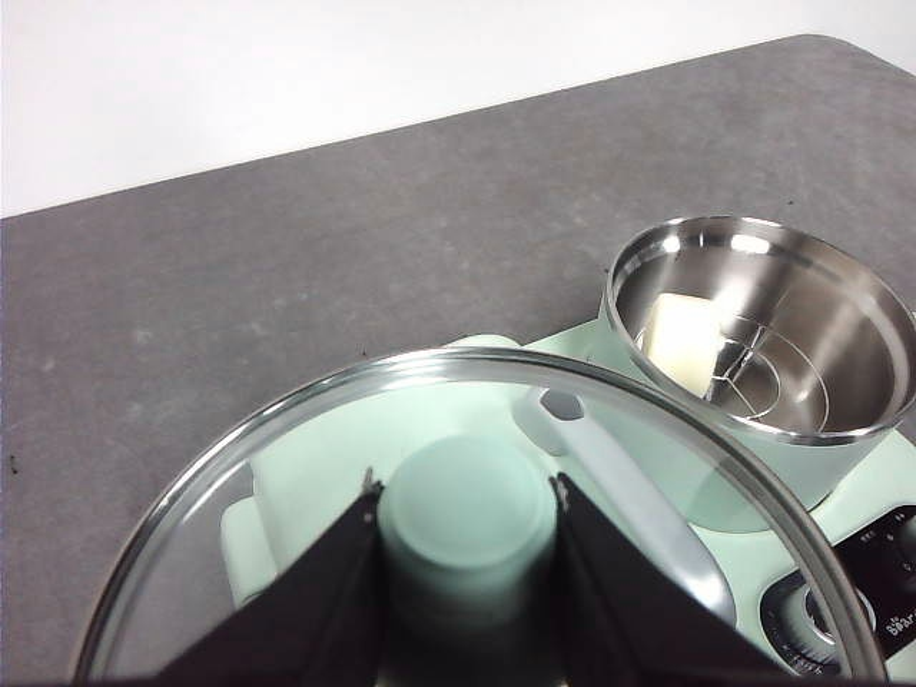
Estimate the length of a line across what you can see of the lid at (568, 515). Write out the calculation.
Actual span ≈ 15.4 cm
Edges: (146, 515), (807, 515)
Span in the image = 807 - 146 = 661 px
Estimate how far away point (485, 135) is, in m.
0.70
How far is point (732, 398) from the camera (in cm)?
39.5
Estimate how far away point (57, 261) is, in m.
0.54
